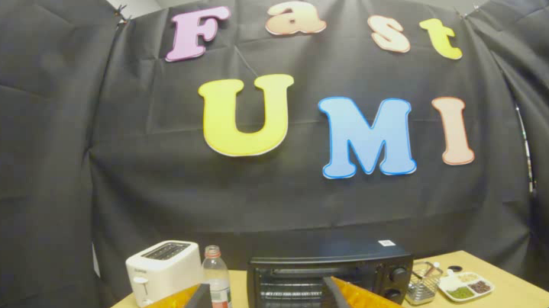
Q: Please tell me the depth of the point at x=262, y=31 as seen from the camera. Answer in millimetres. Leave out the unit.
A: 921
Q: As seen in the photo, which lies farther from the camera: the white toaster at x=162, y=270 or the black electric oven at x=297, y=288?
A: black electric oven
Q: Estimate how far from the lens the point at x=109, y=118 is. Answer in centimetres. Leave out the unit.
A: 86
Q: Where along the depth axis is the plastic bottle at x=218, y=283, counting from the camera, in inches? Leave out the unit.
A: 17
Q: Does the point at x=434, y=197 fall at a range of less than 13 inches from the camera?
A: No.
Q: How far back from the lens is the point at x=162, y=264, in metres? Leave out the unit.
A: 0.45
